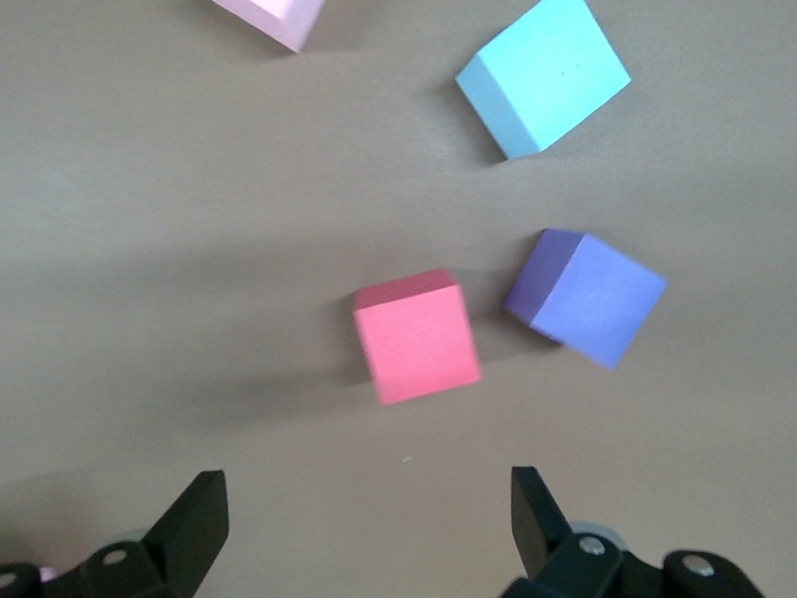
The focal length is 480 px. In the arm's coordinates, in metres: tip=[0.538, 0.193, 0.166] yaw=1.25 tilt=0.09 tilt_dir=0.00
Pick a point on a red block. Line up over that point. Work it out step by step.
Red block: at (417, 340)
Where the gripper would land: (374, 363)
Error right in the picture ≈ 0.025 m
Error up in the picture ≈ 0.013 m
Picture right, in the arm's axes = (cos(yaw), sin(yaw)) = (cos(1.25), sin(1.25)) = (0.315, 0.949)
Picture up, in the arm's axes = (-sin(yaw), cos(yaw)) = (-0.949, 0.315)
Move = error right × picture right + error up × picture up = 0.025 × (0.315, 0.949) + 0.013 × (-0.949, 0.315) = (-0.004, 0.028) m
Goal = tip + move = (0.538, 0.193) + (-0.004, 0.028) = (0.534, 0.221) m
Distance to move = √((-0.004)² + 0.028²) = 0.028 m
Lined up before the move (within 0.02 m)? 0.028 ≥ 0.02, so no
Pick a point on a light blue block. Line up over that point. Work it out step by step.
Light blue block: at (544, 75)
Where the gripper would land: (374, 363)
Error right in the picture ≈ 0.091 m
Error up in the picture ≈ 0.154 m
Picture right, in the arm's axes = (cos(yaw), sin(yaw)) = (cos(1.25), sin(1.25)) = (0.315, 0.949)
Picture up, in the arm's axes = (-sin(yaw), cos(yaw)) = (-0.949, 0.315)
Move = error right × picture right + error up × picture up = 0.091 × (0.315, 0.949) + 0.154 × (-0.949, 0.315) = (-0.117, 0.135) m
Goal = tip + move = (0.538, 0.193) + (-0.117, 0.135) = (0.421, 0.328) m
Distance to move = √((-0.117)² + 0.135²) = 0.179 m
Lined up before the move (within 0.02 m)? 0.179 ≥ 0.02, so no
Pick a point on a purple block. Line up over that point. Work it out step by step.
Purple block: at (585, 298)
Where the gripper would land: (374, 363)
Error right in the picture ≈ 0.122 m
Error up in the picture ≈ 0.036 m
Picture right, in the arm's axes = (cos(yaw), sin(yaw)) = (cos(1.25), sin(1.25)) = (0.315, 0.949)
Picture up, in the arm's axes = (-sin(yaw), cos(yaw)) = (-0.949, 0.315)
Move = error right × picture right + error up × picture up = 0.122 × (0.315, 0.949) + 0.036 × (-0.949, 0.315) = (0.004, 0.127) m
Goal = tip + move = (0.538, 0.193) + (0.004, 0.127) = (0.542, 0.320) m
Distance to move = √(0.004² + 0.127²) = 0.127 m
Lined up before the move (within 0.02 m)? 0.127 ≥ 0.02, so no
